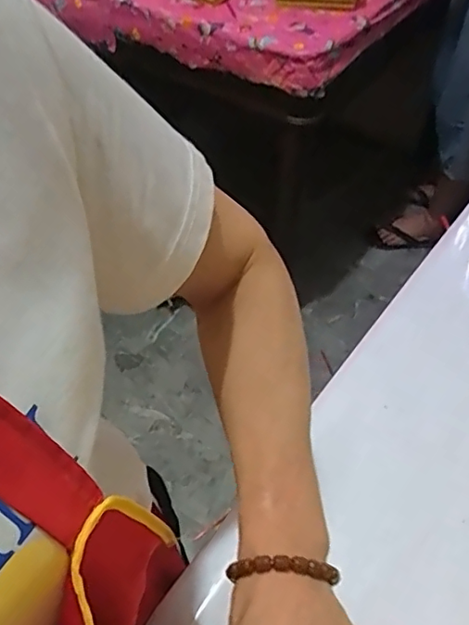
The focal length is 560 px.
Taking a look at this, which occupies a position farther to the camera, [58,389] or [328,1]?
[328,1]

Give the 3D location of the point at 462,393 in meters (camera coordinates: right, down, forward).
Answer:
(0.217, 0.079, 0.543)

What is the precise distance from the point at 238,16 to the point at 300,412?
1124 mm

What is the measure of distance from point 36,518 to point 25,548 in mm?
10

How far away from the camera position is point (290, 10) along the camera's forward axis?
1246 millimetres

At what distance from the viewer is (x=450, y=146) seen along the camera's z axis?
1715 mm

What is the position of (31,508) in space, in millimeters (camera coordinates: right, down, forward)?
(-69, 67, 182)

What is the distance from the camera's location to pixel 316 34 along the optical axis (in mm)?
1176

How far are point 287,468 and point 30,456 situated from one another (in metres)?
0.171

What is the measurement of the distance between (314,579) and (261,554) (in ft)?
0.103

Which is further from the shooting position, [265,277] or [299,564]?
[265,277]

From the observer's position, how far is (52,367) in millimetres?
203

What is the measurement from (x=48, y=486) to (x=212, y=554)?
0.839ft

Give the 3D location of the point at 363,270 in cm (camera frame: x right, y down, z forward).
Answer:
(43.4, -13.5, 194.0)

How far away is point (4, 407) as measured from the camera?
0.568 feet

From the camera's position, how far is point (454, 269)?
0.650m

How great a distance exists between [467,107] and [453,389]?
4.241 ft

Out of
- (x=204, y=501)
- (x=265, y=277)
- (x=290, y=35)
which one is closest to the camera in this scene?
(x=265, y=277)

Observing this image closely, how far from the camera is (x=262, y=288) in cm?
35.2

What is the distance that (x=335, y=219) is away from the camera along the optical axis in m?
2.105

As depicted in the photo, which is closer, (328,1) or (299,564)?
(299,564)

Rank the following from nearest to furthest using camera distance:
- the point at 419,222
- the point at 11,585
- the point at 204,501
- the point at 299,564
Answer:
1. the point at 11,585
2. the point at 299,564
3. the point at 204,501
4. the point at 419,222

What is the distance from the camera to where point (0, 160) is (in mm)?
190
